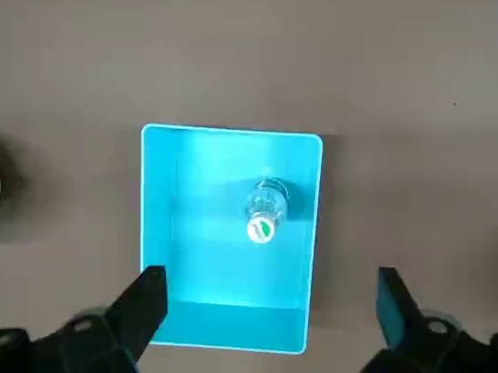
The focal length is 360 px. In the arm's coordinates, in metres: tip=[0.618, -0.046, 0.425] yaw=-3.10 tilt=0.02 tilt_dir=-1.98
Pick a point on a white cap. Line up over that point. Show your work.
White cap: at (261, 226)
Spot straight below the gripper: (290, 160)
Offset right in the picture: about -0.032 m
Offset up in the picture: about -0.060 m
Picture right, in the arm's axes = (cos(yaw), sin(yaw)) = (cos(-3.10), sin(-3.10)) = (-0.999, -0.042)
Picture up, in the arm's axes = (-sin(yaw), cos(yaw)) = (0.042, -0.999)
Move = offset right * picture right + offset up * picture up = -0.032 * (-0.999, -0.042) + (-0.060) * (0.042, -0.999) = (0.029, 0.061) m
Target = tip + move = (0.618, -0.046) + (0.029, 0.061) = (0.647, 0.015) m
Distance to move = sqrt(0.029^2 + 0.061^2) = 0.068 m
Lined up before moving (within 0.02 m)? 0.068 >= 0.02, so no
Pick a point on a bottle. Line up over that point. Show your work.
Bottle: at (267, 198)
Spot straight below the gripper: (290, 160)
Offset right in the picture: about -0.032 m
Offset up in the picture: about -0.051 m
Picture right, in the arm's axes = (cos(yaw), sin(yaw)) = (cos(-3.10), sin(-3.10)) = (-0.999, -0.042)
Picture up, in the arm's axes = (-sin(yaw), cos(yaw)) = (0.042, -0.999)
Move = offset right * picture right + offset up * picture up = -0.032 * (-0.999, -0.042) + (-0.051) * (0.042, -0.999) = (0.030, 0.052) m
Target = tip + move = (0.618, -0.046) + (0.030, 0.052) = (0.648, 0.006) m
Distance to move = sqrt(0.030^2 + 0.052^2) = 0.060 m
Lined up before moving (within 0.02 m)? 0.060 >= 0.02, so no
